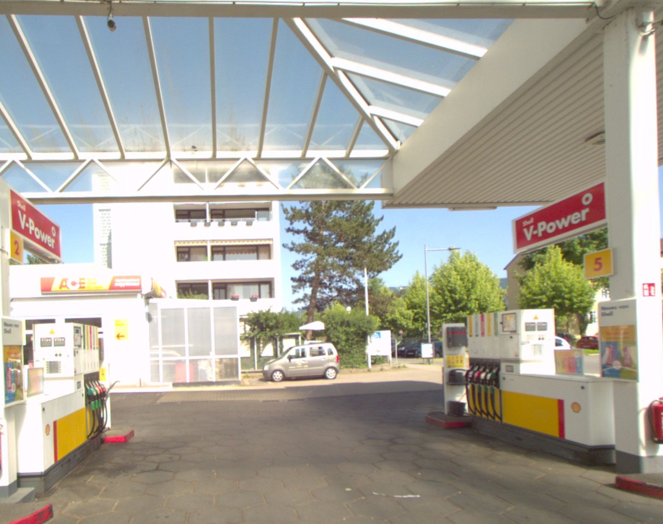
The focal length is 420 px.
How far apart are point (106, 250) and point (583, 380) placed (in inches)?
1248

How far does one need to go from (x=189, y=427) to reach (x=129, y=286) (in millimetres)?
8480

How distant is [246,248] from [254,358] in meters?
11.9

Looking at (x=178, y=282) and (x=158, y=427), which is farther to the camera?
(x=178, y=282)

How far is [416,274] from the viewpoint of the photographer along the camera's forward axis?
2313 inches

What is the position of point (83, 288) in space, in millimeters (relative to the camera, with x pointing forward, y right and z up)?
(14212, -9239, -805)

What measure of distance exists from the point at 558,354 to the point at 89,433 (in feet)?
22.5

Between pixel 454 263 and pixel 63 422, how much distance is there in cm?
3364

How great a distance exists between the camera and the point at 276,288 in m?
28.6

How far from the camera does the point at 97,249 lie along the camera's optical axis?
2981cm

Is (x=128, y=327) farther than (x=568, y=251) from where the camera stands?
Yes

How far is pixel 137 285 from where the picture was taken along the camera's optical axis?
14.8 metres

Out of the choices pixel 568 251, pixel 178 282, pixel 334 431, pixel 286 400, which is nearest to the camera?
pixel 568 251

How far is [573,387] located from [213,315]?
1671 cm

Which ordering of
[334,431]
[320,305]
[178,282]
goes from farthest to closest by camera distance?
[320,305]
[178,282]
[334,431]

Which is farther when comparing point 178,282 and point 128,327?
point 178,282

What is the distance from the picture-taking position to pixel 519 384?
6399mm

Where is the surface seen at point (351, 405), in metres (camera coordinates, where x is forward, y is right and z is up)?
(11.28, 0.52, -3.90)

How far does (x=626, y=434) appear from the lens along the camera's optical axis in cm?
498

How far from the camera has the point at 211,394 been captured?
13576 mm

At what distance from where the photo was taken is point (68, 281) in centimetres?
1416

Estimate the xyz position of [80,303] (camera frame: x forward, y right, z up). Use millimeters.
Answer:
(14368, -9503, -1408)

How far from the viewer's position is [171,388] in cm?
1451
